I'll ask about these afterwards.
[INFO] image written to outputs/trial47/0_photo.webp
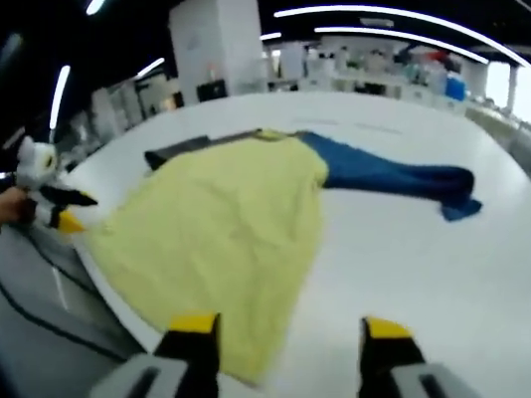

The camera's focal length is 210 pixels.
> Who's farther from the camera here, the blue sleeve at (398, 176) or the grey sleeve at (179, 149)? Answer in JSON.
{"answer": "grey sleeve"}
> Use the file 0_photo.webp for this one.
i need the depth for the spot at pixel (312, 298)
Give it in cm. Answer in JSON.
{"answer_cm": 15.1}
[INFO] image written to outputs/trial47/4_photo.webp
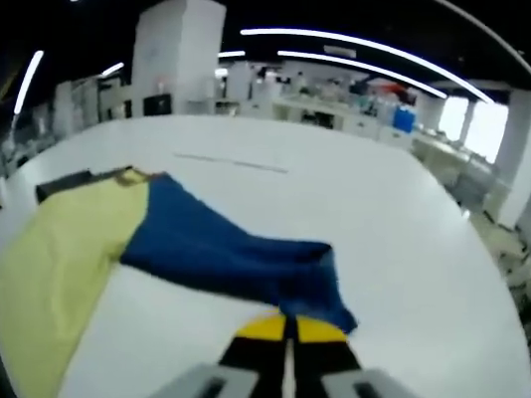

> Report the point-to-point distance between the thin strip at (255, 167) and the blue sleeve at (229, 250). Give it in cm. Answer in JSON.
{"answer_cm": 25.1}
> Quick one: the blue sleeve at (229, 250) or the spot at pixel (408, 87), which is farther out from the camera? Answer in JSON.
{"answer": "spot at pixel (408, 87)"}
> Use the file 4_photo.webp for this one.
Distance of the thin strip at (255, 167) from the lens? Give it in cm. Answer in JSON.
{"answer_cm": 43.1}
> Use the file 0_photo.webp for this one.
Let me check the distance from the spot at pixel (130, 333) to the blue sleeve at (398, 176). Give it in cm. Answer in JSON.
{"answer_cm": 37.2}
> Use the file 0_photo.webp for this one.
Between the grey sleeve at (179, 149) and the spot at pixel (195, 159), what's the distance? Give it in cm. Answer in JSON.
{"answer_cm": 7.3}
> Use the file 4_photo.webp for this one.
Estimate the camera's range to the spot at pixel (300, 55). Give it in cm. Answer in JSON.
{"answer_cm": 542.8}
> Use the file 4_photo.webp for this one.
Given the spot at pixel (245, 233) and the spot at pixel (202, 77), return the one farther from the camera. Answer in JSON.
{"answer": "spot at pixel (202, 77)"}
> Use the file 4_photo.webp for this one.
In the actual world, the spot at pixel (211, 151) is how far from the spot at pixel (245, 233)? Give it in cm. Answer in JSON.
{"answer_cm": 33.2}
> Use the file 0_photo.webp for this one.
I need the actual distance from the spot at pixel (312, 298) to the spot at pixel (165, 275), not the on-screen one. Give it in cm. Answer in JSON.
{"answer_cm": 15.0}
